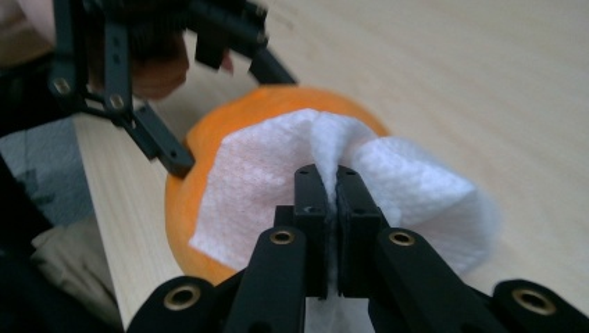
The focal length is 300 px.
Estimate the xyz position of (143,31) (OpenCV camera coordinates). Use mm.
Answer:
(-84, -76, 167)

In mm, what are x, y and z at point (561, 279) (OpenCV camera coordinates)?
(144, 61, 162)

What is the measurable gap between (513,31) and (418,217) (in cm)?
31.3

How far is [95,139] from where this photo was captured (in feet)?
0.926

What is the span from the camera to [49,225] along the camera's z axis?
0.393m

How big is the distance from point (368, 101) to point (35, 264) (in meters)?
0.373

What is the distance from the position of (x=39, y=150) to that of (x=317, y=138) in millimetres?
1639

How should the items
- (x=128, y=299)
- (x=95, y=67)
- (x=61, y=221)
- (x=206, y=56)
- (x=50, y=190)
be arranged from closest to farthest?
1. (x=95, y=67)
2. (x=128, y=299)
3. (x=206, y=56)
4. (x=61, y=221)
5. (x=50, y=190)

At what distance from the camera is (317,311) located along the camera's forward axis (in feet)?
0.270

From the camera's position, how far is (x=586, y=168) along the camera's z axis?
0.655ft

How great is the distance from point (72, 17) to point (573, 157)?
0.315 metres

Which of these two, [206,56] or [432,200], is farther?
[206,56]

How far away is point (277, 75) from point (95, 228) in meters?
0.282

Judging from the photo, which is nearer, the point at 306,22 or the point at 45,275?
the point at 45,275

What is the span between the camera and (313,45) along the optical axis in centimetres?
33.5

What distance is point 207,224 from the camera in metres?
0.107

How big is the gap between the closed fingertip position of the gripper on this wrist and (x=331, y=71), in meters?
0.215

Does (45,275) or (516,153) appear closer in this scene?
(516,153)

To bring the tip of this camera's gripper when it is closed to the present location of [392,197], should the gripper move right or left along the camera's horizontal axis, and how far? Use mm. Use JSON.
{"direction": "right", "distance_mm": 24}

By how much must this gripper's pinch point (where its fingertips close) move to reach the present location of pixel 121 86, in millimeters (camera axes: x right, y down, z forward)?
(-92, -45, 33)

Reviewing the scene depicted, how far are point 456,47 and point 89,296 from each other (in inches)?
16.93

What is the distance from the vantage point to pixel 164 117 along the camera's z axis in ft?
0.952

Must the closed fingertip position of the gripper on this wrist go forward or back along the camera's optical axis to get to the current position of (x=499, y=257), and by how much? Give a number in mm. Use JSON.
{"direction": "forward", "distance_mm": 60}

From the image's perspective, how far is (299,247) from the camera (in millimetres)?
64

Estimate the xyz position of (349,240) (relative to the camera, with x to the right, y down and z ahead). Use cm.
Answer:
(1.3, 1.8, 7.3)

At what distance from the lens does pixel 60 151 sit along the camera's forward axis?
1.276 metres

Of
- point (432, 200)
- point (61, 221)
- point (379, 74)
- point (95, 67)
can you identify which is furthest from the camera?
point (61, 221)
